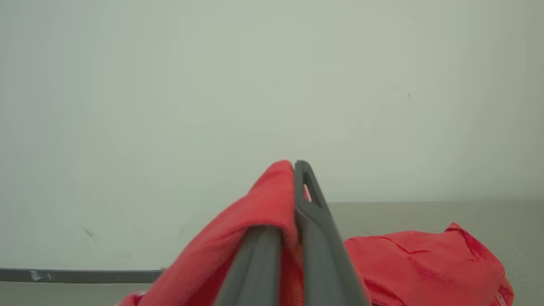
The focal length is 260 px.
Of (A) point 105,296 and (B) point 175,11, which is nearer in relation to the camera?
(B) point 175,11

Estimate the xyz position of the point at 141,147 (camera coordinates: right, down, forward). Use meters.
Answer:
(-0.318, -0.014, 0.649)

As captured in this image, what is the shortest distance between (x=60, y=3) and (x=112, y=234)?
0.569 m

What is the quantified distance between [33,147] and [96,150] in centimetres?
15.6

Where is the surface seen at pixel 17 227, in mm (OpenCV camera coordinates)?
(-713, 208, 722)

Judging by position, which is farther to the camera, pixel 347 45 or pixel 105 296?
pixel 105 296

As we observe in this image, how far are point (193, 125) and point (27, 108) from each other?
386mm

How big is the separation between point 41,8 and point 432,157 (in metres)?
0.952

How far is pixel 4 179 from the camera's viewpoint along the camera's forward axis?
2.209ft

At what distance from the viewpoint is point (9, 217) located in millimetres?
712

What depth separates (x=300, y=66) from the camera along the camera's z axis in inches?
23.00

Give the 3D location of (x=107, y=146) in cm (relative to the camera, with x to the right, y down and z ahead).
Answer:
(-40.0, -1.5, 64.8)

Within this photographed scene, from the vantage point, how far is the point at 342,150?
65.5cm

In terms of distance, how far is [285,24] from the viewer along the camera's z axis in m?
0.555

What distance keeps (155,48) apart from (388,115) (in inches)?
21.68

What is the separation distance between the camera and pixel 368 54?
57.6 centimetres

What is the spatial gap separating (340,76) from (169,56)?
38.0 centimetres

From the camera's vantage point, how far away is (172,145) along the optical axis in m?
0.649

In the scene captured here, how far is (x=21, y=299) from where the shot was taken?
2.356 ft

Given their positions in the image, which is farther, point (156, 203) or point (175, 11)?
point (156, 203)

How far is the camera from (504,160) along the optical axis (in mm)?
669
